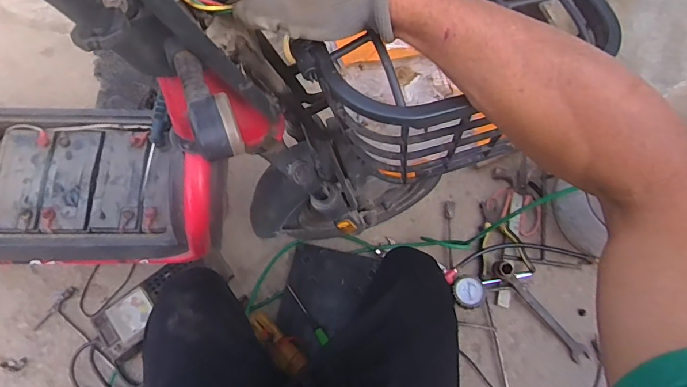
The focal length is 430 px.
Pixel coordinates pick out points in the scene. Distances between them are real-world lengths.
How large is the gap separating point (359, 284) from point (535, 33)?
28.65 inches

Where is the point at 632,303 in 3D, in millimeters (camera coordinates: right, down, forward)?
(184, 70, 278)

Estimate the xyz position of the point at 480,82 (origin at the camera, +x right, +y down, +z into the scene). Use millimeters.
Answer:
(98, -80, 311)

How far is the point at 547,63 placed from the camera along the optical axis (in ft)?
0.961

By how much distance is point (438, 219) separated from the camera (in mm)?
1066

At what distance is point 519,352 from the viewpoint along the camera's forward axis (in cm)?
97.6

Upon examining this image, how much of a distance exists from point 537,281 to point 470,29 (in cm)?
89.7

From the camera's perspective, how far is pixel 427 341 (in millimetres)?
961

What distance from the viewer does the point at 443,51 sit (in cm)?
30.9

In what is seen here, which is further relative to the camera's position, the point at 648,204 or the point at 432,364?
the point at 432,364

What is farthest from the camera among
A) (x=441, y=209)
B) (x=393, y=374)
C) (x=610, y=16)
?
(x=441, y=209)

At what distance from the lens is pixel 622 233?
30.3 cm

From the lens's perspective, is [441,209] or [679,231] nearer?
[679,231]

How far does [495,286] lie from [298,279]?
454 millimetres

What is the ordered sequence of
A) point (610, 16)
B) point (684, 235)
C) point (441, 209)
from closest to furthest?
point (684, 235)
point (610, 16)
point (441, 209)

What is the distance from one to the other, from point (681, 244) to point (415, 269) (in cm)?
72.7

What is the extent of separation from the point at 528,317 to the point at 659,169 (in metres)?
0.791

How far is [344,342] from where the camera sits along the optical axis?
2.988 ft

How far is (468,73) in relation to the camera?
0.312 m

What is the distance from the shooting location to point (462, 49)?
0.989ft

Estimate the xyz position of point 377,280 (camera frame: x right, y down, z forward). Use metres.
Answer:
(0.077, 0.193, 0.967)

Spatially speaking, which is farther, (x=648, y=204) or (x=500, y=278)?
(x=500, y=278)

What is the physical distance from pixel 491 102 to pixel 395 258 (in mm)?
685
